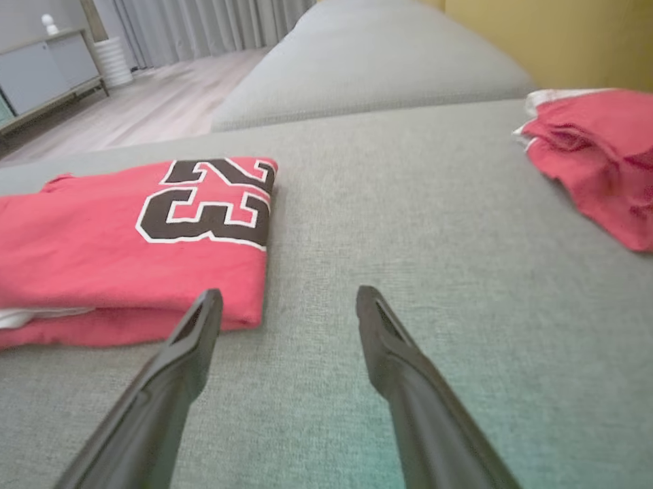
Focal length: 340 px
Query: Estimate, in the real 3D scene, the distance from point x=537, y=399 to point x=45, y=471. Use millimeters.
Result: 202 mm
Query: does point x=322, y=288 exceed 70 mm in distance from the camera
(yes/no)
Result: yes
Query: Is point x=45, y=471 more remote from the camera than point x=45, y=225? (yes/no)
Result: no
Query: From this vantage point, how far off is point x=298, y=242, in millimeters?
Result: 202 mm
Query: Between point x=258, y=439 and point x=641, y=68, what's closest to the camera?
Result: point x=258, y=439
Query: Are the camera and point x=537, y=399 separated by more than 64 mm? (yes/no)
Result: yes
